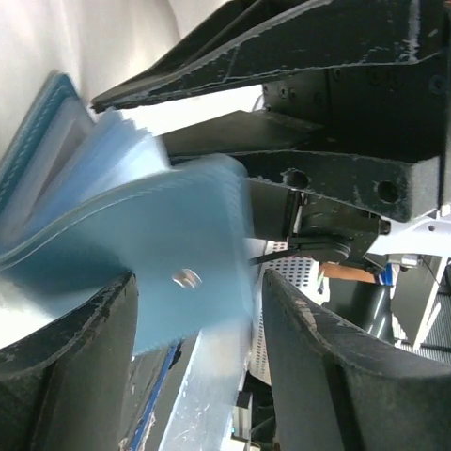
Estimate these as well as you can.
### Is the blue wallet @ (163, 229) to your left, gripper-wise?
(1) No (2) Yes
2

